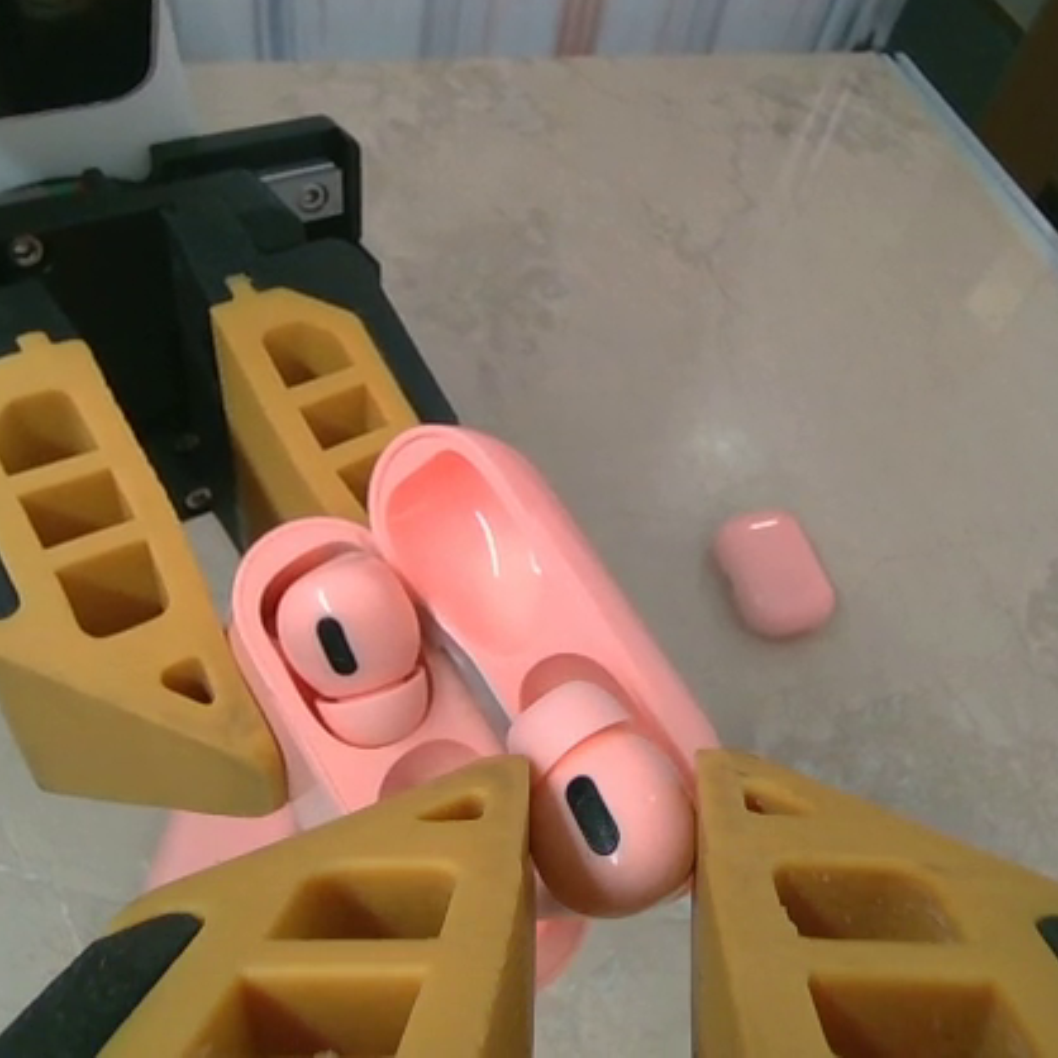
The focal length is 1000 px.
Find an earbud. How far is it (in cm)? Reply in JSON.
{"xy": [608, 816], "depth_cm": 8.5}
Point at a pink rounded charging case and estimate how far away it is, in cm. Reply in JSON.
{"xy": [474, 527], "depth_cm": 12.0}
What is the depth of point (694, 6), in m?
0.783
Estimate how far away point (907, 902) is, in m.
0.071
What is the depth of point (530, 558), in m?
0.114
